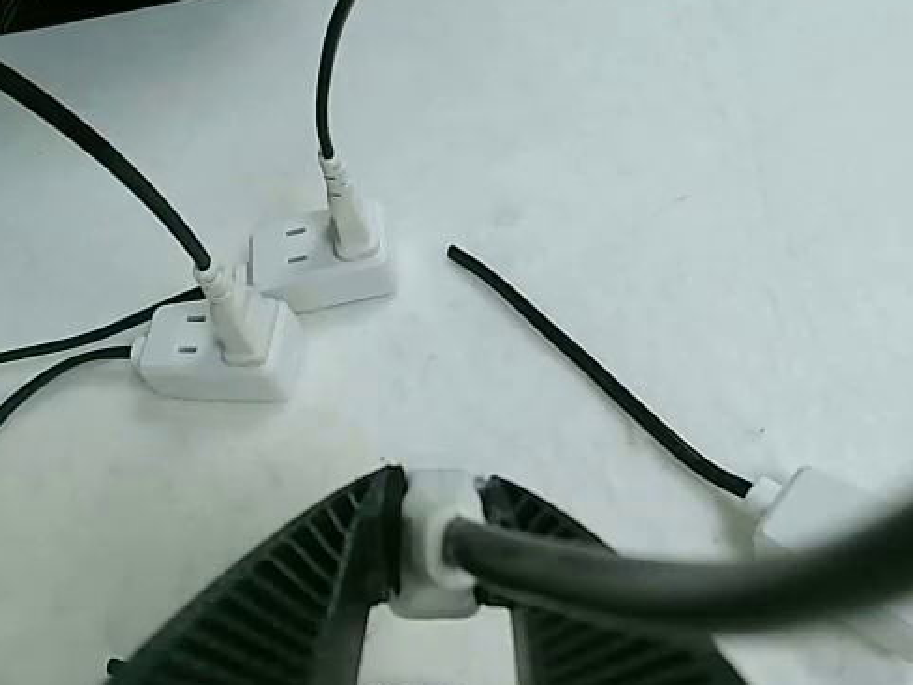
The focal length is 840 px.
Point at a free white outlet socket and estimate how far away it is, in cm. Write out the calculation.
Position in the image: (294, 264)
Edge pixels: (308, 212), (327, 305)
Size in pixels = √((327 - 308)² + (305 - 212)²) = 95 px
Real size ≈ 3.2 cm
Depth = focal length · real size / size in pixels = 840 · 3.2 / 95 = 28.3 cm
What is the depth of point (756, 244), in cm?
27.9
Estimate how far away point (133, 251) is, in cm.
31.8
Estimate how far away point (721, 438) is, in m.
0.25
